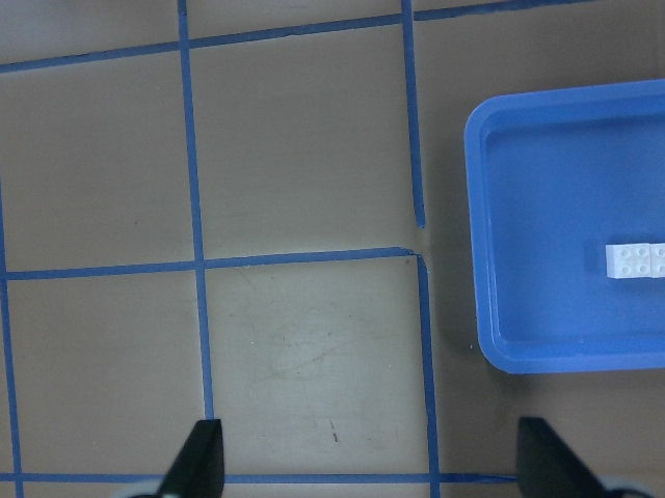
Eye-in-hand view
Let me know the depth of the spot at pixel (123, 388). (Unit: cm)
~54.5 cm
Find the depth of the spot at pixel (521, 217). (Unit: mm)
~485 mm
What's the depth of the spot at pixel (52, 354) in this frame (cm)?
~55.5 cm
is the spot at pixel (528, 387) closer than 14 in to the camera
No
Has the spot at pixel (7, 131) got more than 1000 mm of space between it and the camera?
No
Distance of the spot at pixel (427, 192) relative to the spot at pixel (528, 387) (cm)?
~22.3 cm
